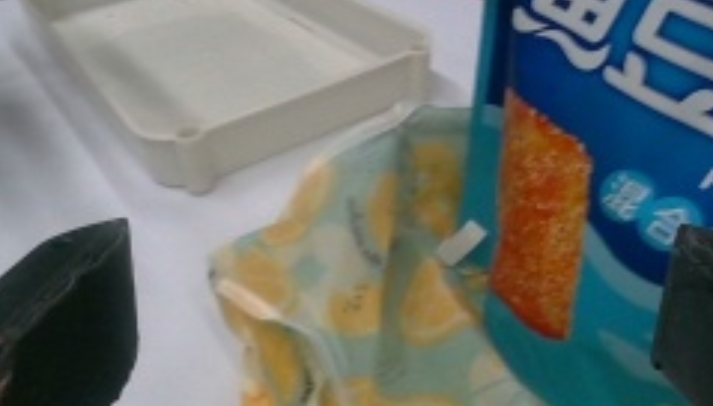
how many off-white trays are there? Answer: there's just one.
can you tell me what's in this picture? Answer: a shallow off-white tray, a fruit-patterned bag and a blue snack package sit on a white surface, with dark gripper fingers at the edges.
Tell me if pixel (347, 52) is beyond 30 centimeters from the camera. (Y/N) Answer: Y
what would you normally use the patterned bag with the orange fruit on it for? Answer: holding small items
